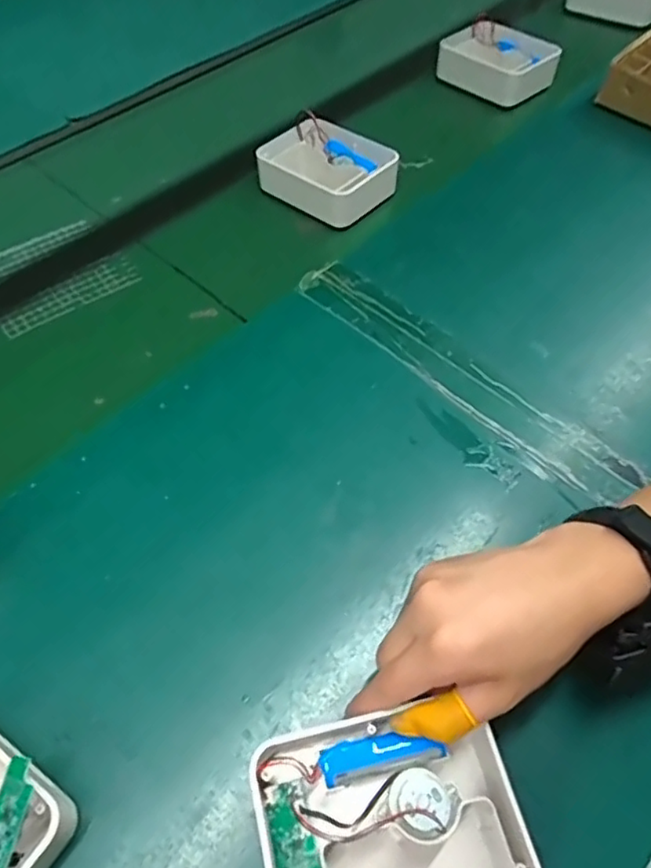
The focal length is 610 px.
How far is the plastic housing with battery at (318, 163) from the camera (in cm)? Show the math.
Opposite edges: (264, 144), (388, 199)
Real span ≈ 14.6 cm
Apparent span = sqrt((388 - 264)^2 + (199 - 144)^2) = 136 px
Depth = focal length * real span / apparent span = 610 * 14.6 / 136 = 65.5 cm
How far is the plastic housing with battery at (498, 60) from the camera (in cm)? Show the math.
Opposite edges: (439, 44), (552, 83)
Real span ≈ 15.5 cm
Apparent span = sqrt((552 - 439)^2 + (83 - 44)^2) = 120 px
Depth = focal length * real span / apparent span = 610 * 15.5 / 120 = 78.8 cm
